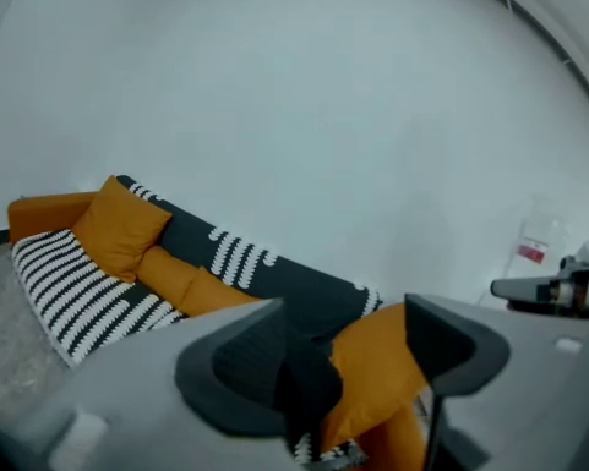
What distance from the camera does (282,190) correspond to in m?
0.747

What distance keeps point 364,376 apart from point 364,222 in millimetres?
540

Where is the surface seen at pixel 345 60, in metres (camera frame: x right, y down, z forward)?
(0.180, -0.741, 0.558)

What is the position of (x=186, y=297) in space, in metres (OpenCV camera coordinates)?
(-0.423, 0.246, 0.699)

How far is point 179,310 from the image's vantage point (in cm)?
68.7

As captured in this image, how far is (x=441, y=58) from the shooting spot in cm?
43.8

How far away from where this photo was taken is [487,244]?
603 mm

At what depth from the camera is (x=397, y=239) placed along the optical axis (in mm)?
697

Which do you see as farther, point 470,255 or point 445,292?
point 445,292

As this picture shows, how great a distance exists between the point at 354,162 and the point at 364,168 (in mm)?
47

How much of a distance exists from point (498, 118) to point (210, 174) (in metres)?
1.428

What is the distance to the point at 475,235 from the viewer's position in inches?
24.03

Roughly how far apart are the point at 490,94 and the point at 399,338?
118.4cm

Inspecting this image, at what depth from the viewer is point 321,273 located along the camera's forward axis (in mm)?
784

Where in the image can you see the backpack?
(309, 389)

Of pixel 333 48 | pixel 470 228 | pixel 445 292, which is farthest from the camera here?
pixel 445 292

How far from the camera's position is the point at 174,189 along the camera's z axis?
2.790 feet

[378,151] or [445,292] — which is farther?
[445,292]
